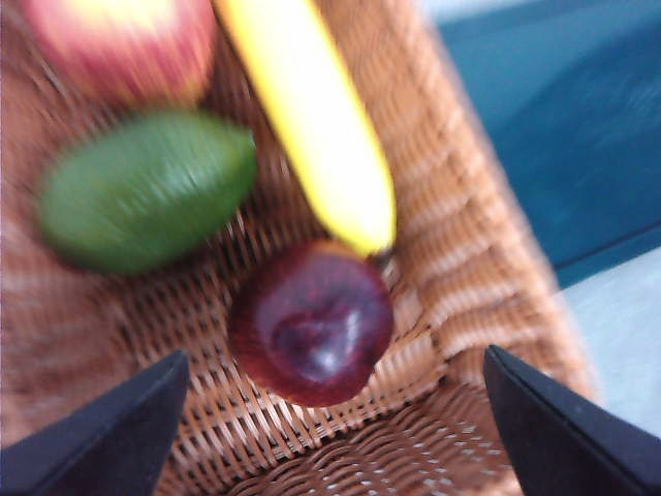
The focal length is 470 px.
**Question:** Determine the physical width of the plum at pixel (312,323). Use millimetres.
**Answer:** 58 mm

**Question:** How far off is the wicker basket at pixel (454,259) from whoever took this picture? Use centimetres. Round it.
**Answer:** 20 cm

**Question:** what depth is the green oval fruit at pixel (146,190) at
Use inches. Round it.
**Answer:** 7 in

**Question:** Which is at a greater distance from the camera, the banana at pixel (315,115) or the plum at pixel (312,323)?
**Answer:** The banana

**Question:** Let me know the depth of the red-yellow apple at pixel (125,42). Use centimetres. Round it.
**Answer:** 17 cm

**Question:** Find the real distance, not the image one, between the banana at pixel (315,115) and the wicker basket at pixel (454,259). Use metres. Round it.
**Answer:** 0.08 m

